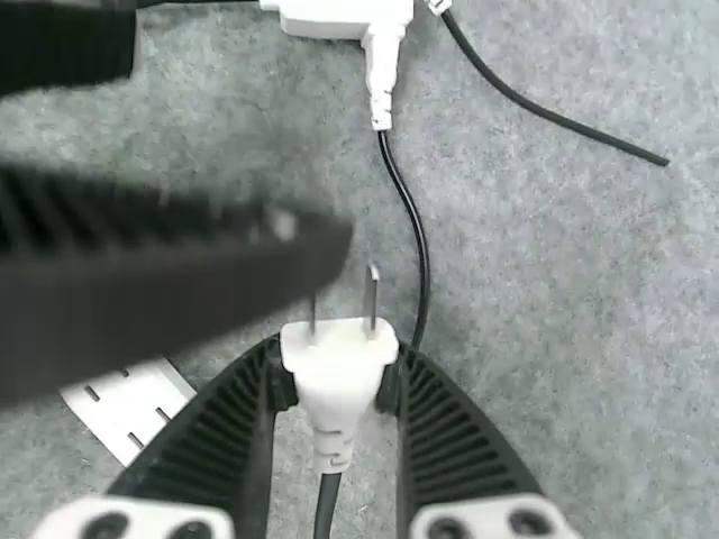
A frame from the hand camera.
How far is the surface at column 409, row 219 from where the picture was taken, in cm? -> Depth: 21.6cm.
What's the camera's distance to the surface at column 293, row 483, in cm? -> 20.4cm from the camera.
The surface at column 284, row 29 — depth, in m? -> 0.202m.
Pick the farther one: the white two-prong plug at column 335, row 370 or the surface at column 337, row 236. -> The white two-prong plug at column 335, row 370.
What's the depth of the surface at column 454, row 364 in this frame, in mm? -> 219mm or so.
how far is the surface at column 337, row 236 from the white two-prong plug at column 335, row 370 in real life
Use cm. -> I get 4.2cm.
